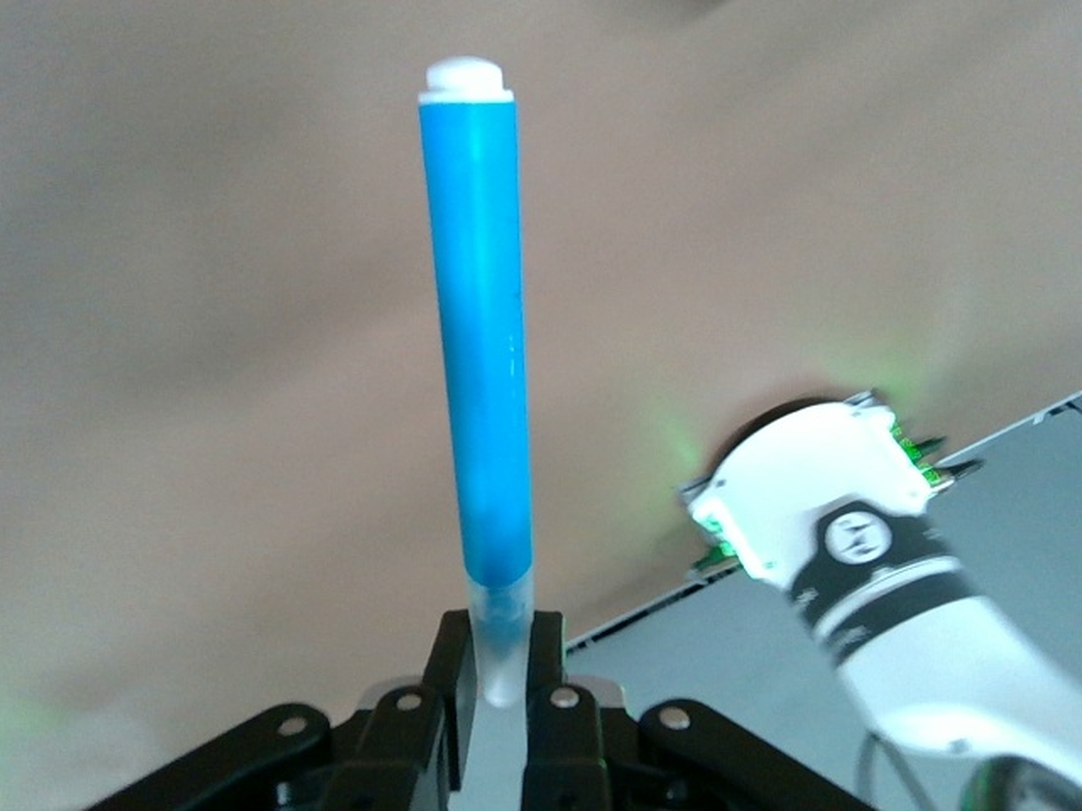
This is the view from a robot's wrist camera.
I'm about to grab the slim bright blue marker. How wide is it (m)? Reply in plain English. Probably around 0.014m.
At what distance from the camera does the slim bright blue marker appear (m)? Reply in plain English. I'd estimate 0.110m.
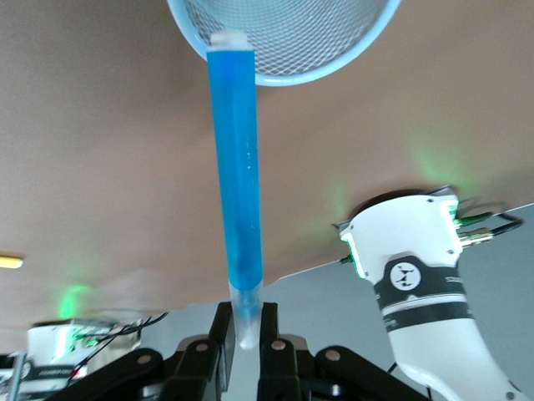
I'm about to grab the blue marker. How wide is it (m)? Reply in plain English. Probably around 0.014m.
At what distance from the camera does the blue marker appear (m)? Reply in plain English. I'd estimate 0.105m.
